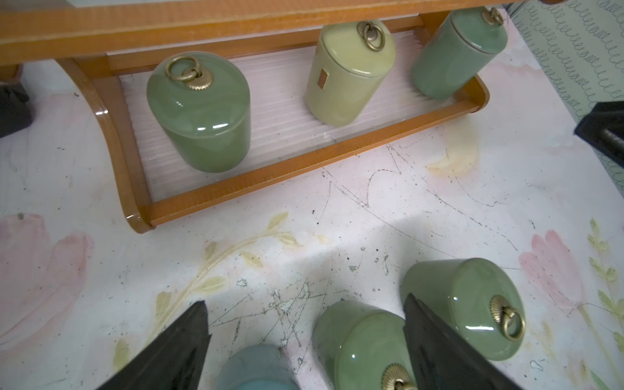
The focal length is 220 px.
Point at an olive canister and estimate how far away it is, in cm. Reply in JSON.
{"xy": [356, 52], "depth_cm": 20.2}
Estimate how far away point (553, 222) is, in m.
0.340
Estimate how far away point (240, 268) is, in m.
0.225
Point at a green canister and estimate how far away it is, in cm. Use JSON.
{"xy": [358, 337], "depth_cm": 15.6}
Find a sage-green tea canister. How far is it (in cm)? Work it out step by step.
Pixel: (198, 88)
Edge pixels: (167, 134), (246, 82)
Apparent size = √((246 − 167)² + (134 − 82)²) = 95 px
Real size ≈ 7.2 cm
Distance = focal length × real size / apparent size = 220 × 7.2 / 95 = 16.7 cm
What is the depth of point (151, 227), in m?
0.198
